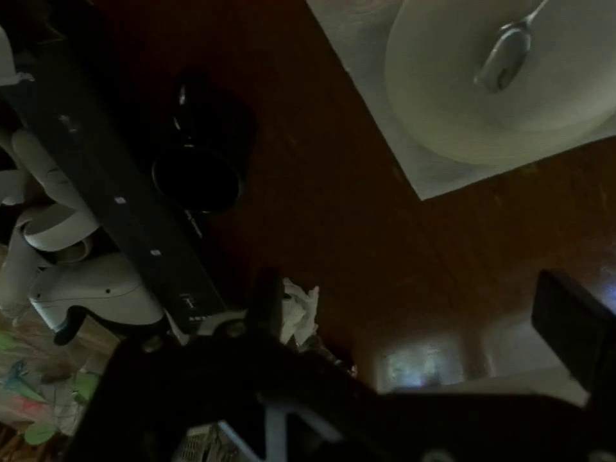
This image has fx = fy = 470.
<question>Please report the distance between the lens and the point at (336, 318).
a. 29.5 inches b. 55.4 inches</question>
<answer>a.</answer>
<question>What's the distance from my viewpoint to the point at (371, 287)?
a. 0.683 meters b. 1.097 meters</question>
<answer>a.</answer>
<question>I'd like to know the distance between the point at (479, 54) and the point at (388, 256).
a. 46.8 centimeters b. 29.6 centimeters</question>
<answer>b.</answer>
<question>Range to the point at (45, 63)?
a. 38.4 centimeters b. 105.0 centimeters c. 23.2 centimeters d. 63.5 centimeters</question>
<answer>a.</answer>
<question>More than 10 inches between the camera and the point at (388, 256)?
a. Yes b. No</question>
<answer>a.</answer>
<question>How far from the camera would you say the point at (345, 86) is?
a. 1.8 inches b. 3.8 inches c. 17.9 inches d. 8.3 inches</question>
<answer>c.</answer>
